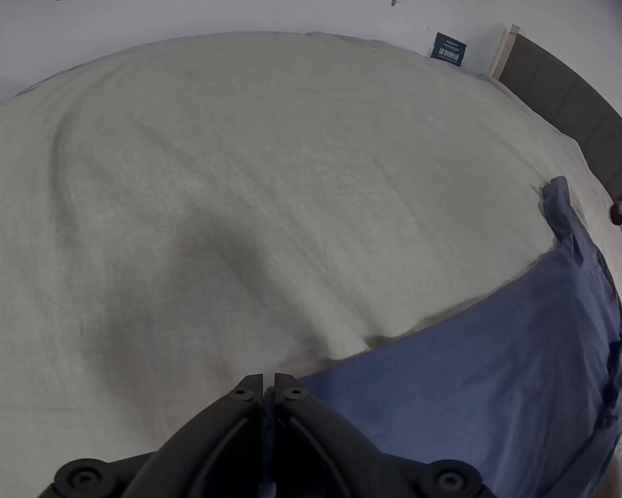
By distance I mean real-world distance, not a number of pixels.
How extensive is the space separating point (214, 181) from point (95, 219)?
100mm

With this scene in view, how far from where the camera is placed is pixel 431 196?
9.03 inches

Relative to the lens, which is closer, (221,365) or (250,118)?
(221,365)

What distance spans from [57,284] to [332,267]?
0.634ft

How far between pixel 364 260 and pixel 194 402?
0.14 m

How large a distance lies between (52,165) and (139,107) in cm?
12.6

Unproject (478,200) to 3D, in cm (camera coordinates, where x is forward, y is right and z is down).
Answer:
(25.1, 19.2, -5.6)

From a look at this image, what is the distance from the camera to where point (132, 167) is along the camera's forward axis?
177mm

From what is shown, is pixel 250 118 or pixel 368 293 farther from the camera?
pixel 250 118

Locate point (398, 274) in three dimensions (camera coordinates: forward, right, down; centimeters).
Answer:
(17.3, 6.2, 1.7)

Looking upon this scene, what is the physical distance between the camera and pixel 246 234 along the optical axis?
16.3 centimetres

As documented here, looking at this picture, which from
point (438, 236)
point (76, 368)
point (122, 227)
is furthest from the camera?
point (438, 236)

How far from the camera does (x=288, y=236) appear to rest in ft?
0.56

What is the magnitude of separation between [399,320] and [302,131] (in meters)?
0.19

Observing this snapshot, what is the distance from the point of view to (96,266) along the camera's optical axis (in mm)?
127

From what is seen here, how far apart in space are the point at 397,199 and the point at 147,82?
386 millimetres

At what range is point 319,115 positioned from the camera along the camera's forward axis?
26.6 cm

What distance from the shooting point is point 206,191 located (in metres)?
0.18

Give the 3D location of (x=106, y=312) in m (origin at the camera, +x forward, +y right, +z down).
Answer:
(0.115, -0.121, 0.038)

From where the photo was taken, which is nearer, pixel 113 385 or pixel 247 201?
pixel 113 385

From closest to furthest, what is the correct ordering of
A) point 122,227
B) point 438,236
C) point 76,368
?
point 76,368 < point 122,227 < point 438,236

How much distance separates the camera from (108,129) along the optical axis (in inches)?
7.97

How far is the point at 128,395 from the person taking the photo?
0.10m
